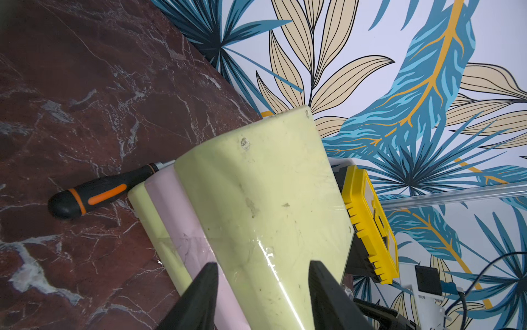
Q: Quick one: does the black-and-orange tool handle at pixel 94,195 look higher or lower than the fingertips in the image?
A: higher
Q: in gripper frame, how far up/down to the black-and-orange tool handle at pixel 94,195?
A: down by 1.7 in
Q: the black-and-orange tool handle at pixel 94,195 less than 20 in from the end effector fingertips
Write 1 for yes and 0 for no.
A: 1
